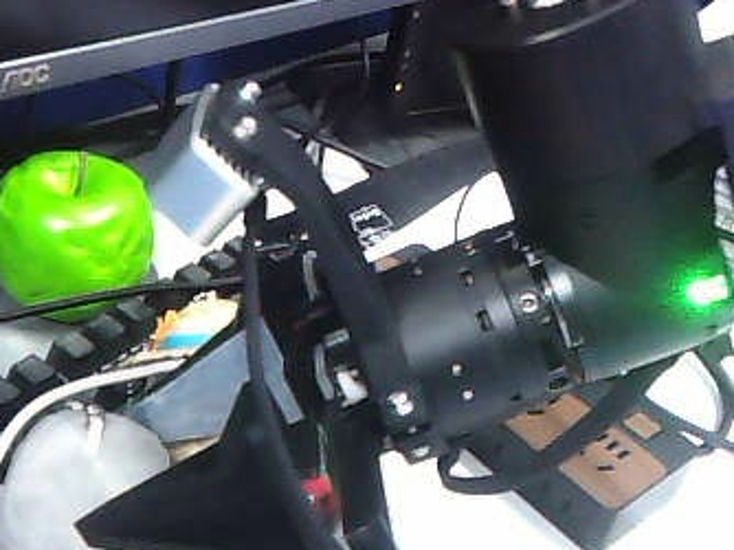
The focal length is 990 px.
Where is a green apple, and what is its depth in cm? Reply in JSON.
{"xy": [67, 212], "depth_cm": 46.0}
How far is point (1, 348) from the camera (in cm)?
48.0
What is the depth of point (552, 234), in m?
0.275
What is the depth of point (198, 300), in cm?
39.7
